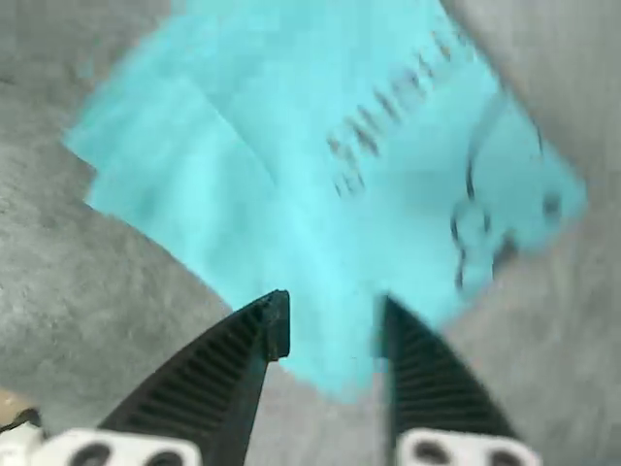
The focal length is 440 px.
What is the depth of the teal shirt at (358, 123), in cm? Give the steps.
Actual span ≈ 16.1 cm
Edges: (188, 267), (466, 33)
Apparent span = sqrt((466 - 188)^2 + (267 - 33)^2) = 363 px
Depth = focal length * actual span / apparent span = 440 * 16.1 / 363 = 19.5 cm
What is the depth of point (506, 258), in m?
0.21
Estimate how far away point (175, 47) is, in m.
0.18
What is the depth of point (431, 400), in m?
0.09
